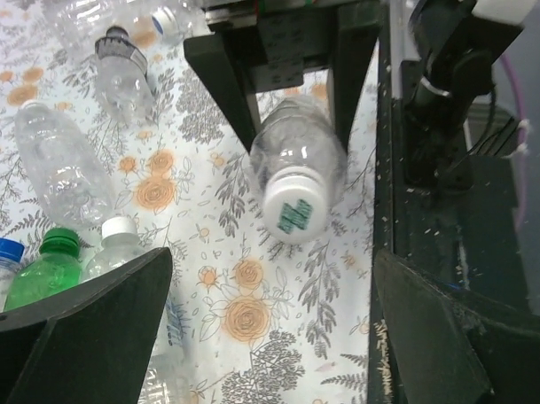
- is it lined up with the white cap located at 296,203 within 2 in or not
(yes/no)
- Yes.
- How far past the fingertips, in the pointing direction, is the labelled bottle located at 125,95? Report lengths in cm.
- Estimated 27.5 cm.
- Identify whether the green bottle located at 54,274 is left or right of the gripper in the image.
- From what I can see, left.
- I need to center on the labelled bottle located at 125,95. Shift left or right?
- I'd say left.
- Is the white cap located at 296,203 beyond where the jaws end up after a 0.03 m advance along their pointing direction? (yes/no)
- No.
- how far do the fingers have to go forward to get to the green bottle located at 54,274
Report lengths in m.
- Looks like 0.066 m.
